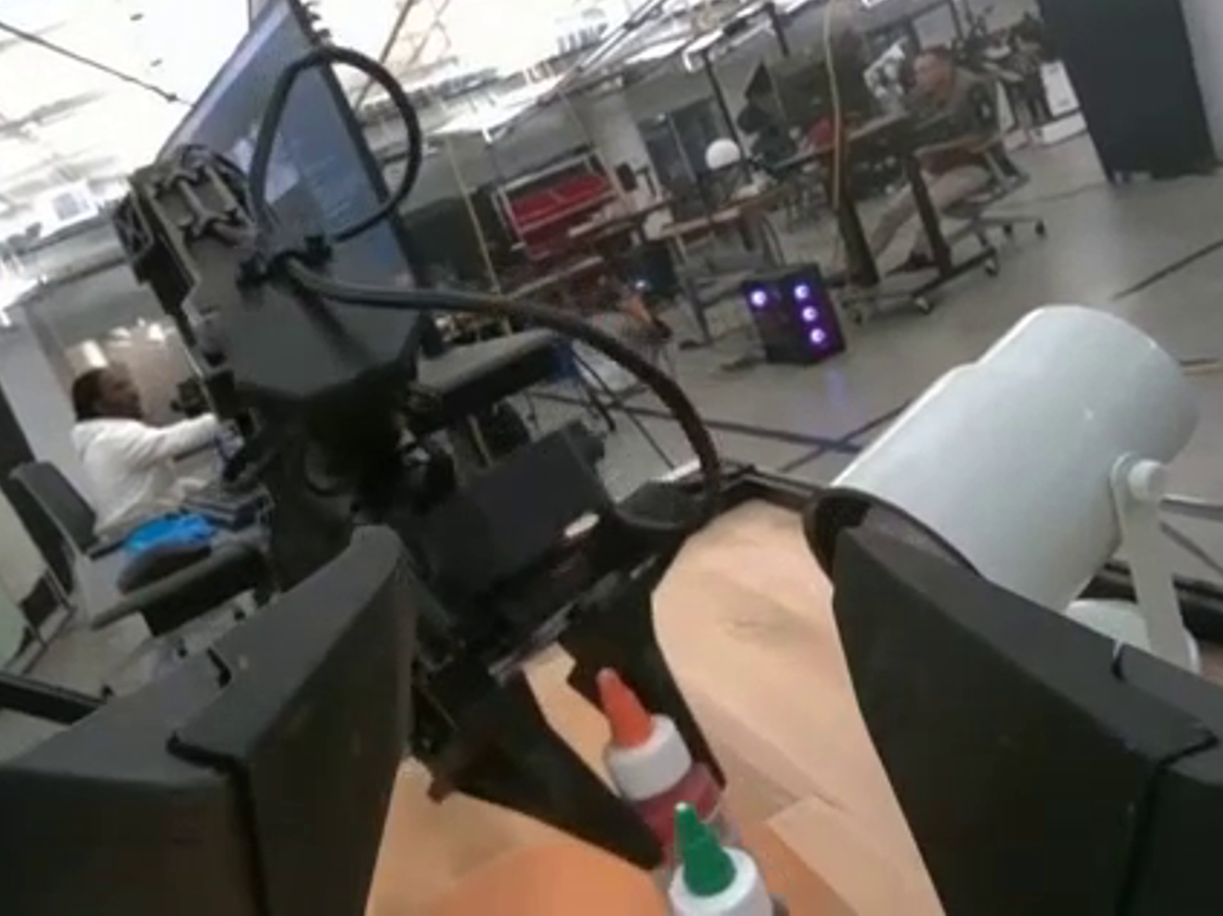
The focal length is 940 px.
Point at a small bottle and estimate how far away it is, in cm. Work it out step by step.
Location: (660, 781)
Edges: (614, 787), (683, 745)
Size in the image = √((683 − 614)² + (787 − 745)²) = 81 px
Physical size ≈ 2.7 cm
Distance from the camera = focal length × physical size ÷ size in the image = 940 × 2.7 ÷ 81 = 31.3 cm
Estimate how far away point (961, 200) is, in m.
4.968
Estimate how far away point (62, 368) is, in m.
4.797
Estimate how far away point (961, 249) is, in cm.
490.4
